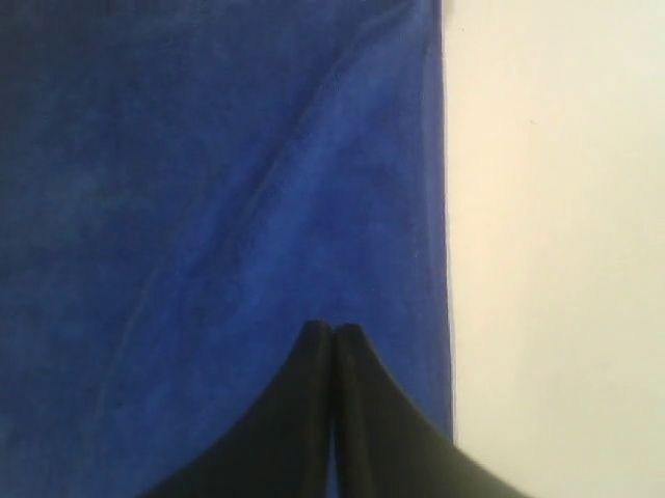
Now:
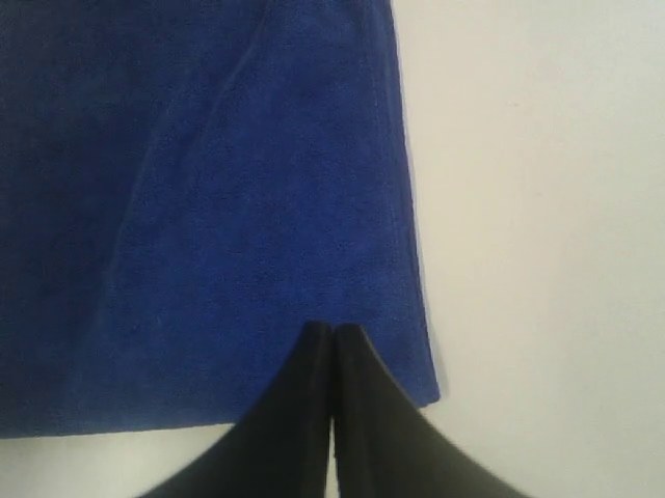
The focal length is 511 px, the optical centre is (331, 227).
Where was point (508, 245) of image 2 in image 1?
[572, 430]
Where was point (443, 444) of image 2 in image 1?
on the gripper
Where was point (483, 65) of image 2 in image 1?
[556, 204]
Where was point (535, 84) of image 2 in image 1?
[616, 236]
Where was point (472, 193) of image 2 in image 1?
[534, 360]
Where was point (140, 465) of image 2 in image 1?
out of view
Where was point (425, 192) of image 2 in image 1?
[479, 351]
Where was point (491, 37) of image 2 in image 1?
[569, 171]
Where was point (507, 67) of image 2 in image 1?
[585, 211]
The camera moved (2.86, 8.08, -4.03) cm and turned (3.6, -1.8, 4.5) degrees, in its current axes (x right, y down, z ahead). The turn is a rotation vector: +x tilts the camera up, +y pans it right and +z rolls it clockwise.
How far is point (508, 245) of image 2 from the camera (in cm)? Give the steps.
Match in image 1: (572, 430)
Lens distortion: small
Without the rotation = (572, 430) rotated by (-3.6, 1.8, -4.5) degrees = (616, 451)
Shift in y = 451 - 245 = 206 px
Pixels from centre = 451 - 227 = 224 px
Depth = (focal length * move down - pixels from centre * move ahead) / shift = (511 * 8.08 - 224 * (-4.03)) / 206 = (4128.88 - (-902.72)) / 206 = 5031.6 / 206 = 24.4 cm
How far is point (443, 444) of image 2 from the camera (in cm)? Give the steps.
Match in image 1: it moves with the camera, so can't triangulate
Depth by eye ≈ 7.2 cm
